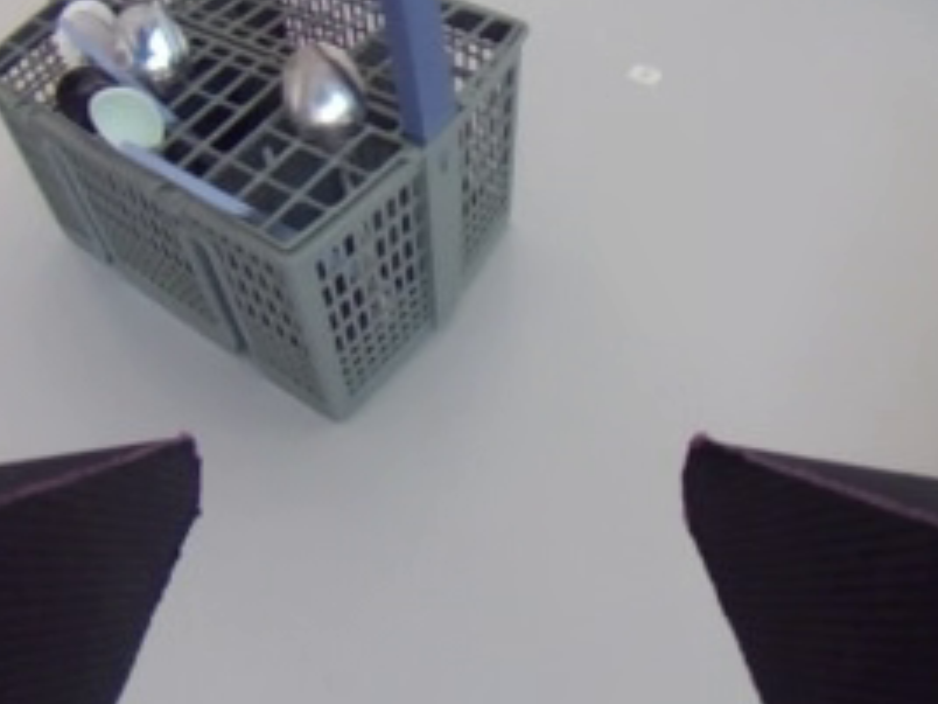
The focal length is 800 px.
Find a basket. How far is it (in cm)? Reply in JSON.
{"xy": [309, 246], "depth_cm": 24.9}
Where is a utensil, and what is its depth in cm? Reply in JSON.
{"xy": [323, 103], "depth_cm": 26.4}
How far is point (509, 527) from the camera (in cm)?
30.3
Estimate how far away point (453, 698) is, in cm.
26.0
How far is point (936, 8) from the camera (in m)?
0.54
